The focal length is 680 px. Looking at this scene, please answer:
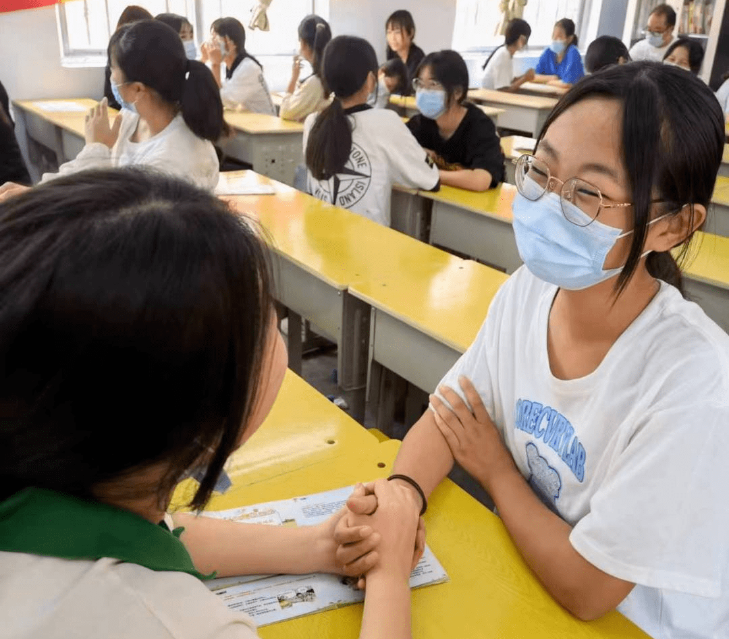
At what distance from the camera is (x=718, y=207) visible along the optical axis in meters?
3.15

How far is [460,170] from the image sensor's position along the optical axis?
3018mm

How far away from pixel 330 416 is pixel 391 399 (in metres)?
0.89

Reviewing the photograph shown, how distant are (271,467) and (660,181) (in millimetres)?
702

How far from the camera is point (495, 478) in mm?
1019

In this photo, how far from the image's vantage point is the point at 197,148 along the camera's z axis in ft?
7.95

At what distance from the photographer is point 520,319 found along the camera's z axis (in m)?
1.08

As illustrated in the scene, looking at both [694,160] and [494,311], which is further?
[494,311]

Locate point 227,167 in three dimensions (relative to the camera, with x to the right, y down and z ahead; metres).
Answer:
(-0.83, -0.93, 4.16)

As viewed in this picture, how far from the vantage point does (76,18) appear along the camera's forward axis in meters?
5.52

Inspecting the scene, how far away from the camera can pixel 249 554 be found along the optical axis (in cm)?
85

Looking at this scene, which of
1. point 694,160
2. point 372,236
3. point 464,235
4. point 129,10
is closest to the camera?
point 694,160

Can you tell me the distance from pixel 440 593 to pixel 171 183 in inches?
24.0

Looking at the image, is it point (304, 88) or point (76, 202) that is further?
point (304, 88)

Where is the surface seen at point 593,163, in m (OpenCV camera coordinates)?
(0.30, -0.20, 0.89)

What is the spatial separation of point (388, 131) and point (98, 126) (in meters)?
1.11

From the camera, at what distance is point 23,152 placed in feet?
18.0

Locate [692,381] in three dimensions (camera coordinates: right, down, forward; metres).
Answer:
(0.38, 0.07, 0.80)

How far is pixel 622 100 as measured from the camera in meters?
0.86

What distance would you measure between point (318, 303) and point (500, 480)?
1182mm

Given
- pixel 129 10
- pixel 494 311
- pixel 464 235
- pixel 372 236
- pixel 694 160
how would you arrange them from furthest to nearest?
pixel 129 10
pixel 464 235
pixel 372 236
pixel 494 311
pixel 694 160

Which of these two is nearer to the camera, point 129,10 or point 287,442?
point 287,442

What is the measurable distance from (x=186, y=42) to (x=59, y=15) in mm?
1318
